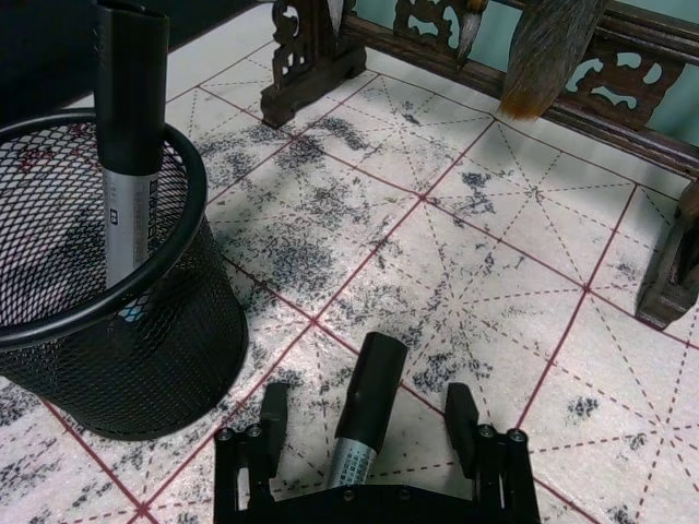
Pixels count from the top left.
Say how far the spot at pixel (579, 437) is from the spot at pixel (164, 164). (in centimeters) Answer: It comes to 19.2 cm.
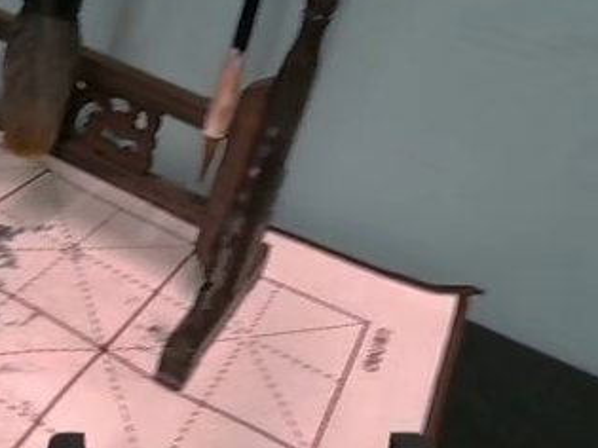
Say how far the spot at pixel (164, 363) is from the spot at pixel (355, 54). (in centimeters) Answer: It comes to 18.5 cm.
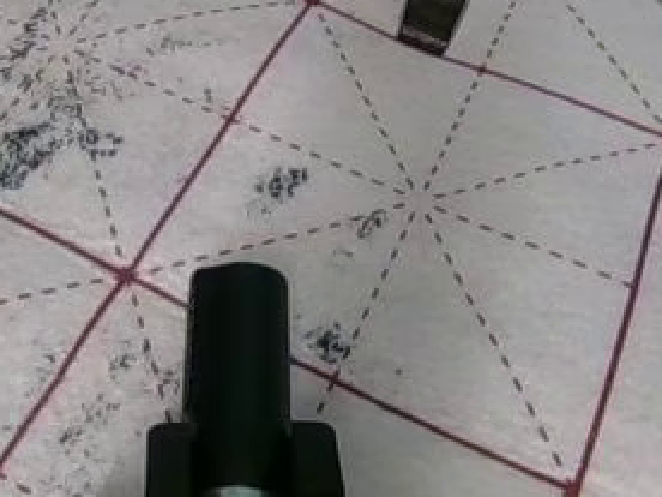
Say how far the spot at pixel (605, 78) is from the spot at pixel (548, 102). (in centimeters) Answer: It comes to 1.9 cm.
